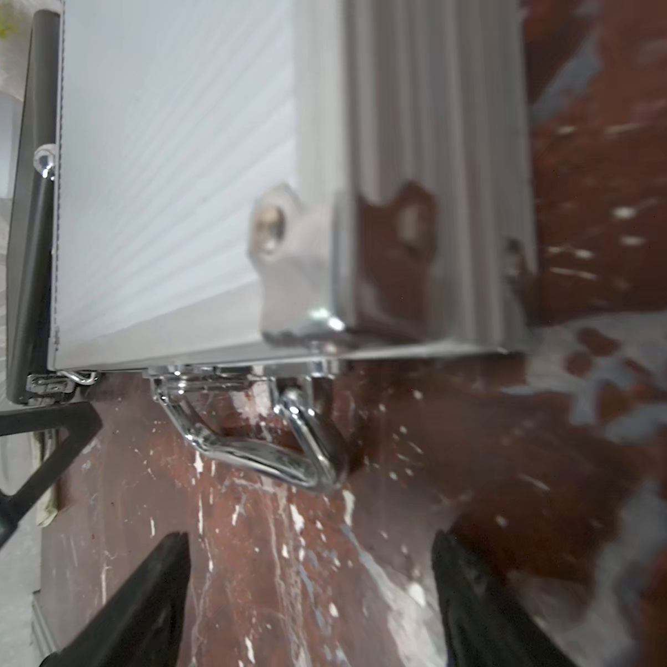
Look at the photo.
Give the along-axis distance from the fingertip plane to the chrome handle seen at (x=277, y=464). Still 4.1 cm.
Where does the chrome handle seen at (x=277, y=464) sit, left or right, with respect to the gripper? The chrome handle seen at (x=277, y=464)? left.
